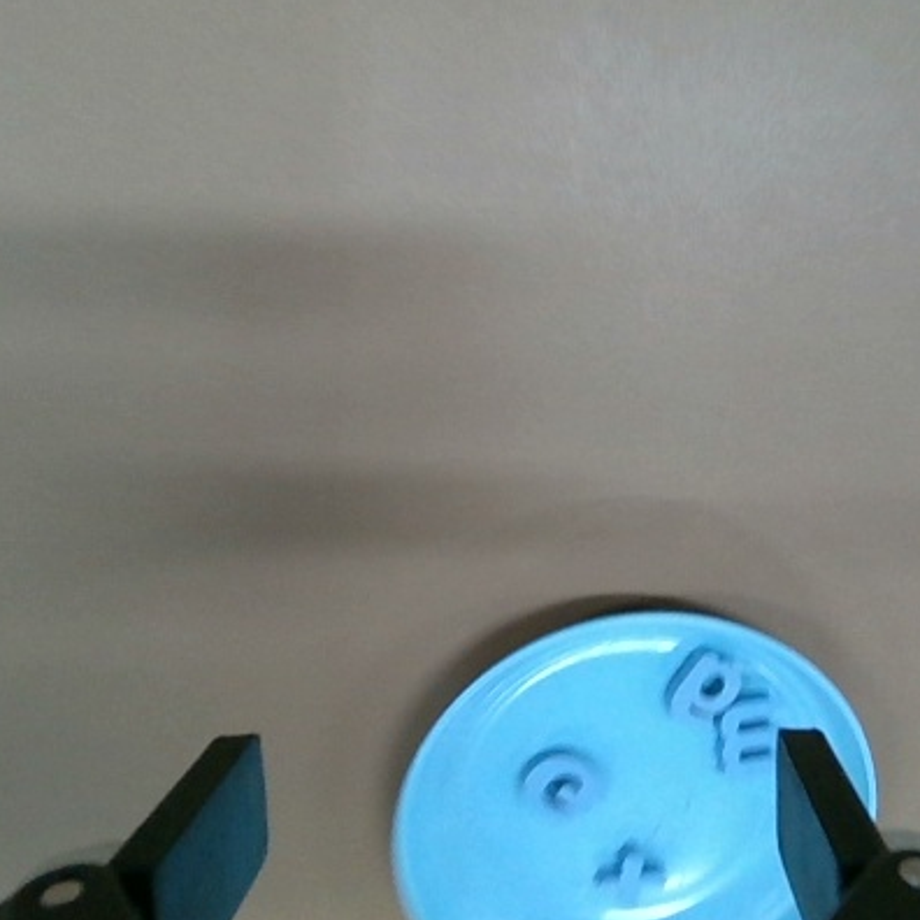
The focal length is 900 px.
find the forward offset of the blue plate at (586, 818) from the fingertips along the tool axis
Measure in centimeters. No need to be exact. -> Roughly 21 cm ahead of the tips.
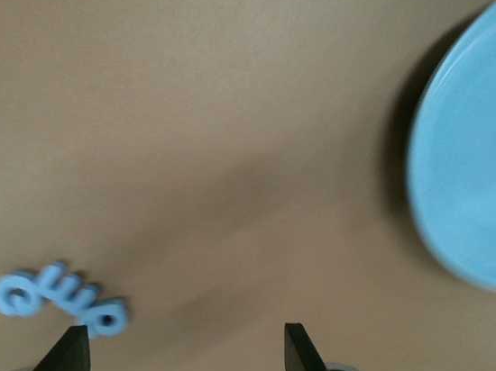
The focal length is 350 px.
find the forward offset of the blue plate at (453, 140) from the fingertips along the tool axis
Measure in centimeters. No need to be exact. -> Roughly 7 cm ahead of the tips.
